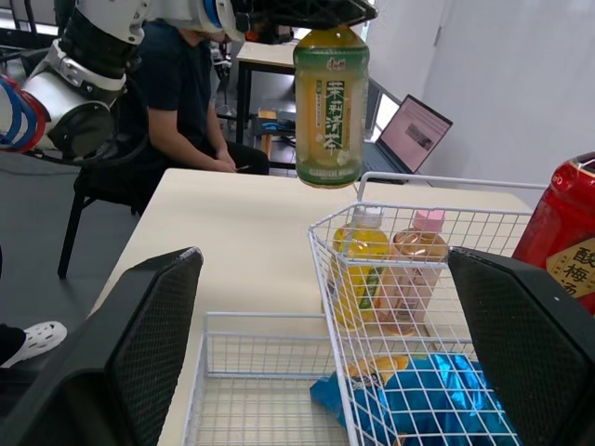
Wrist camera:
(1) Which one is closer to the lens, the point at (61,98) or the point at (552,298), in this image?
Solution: The point at (552,298).
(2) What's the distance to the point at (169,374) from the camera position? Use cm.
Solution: 7.6 centimeters.
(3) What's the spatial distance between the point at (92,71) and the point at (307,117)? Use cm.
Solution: 19.7 centimeters.
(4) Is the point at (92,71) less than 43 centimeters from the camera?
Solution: Yes.
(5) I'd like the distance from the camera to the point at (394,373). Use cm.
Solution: 23.6 centimeters.
